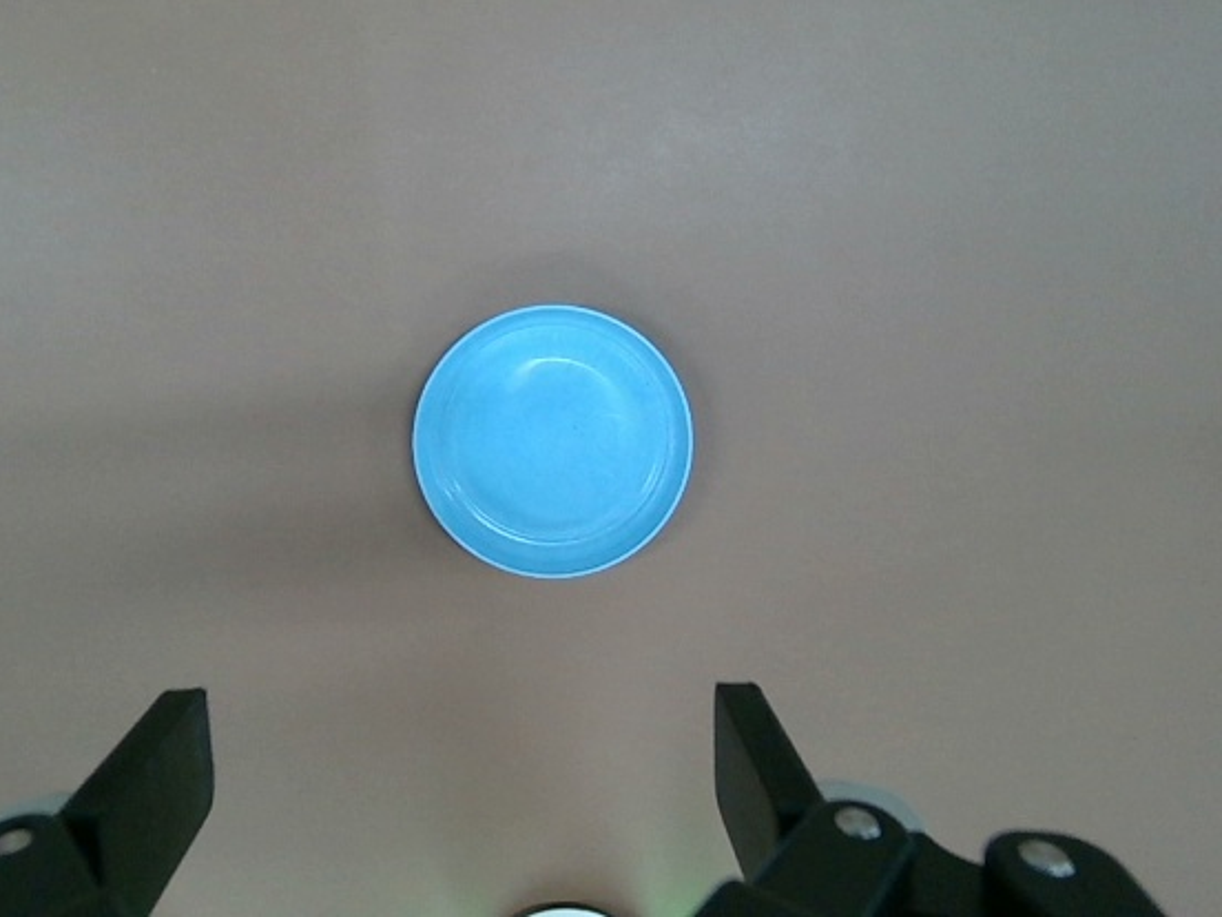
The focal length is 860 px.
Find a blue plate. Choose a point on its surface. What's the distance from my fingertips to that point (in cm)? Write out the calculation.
Where the fingertips would meet: at (462, 701), depth ≈ 16.4 cm
Blue plate: at (552, 441), depth ≈ 62.5 cm
Ahead = object depth - fingertip depth = 62.5 - 16.4 = 46.1 cm
Right of the fingertips ≈ 3.5 cm
Down from the fingertips ≈ -2.1 cm
Distance = √(ahead² + right² + down²) = √(46.1² + 3.5² + (-2.1)²) = 46.3 cm
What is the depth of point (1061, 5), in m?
0.569
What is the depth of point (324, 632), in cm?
65.9
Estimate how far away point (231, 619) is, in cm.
65.9
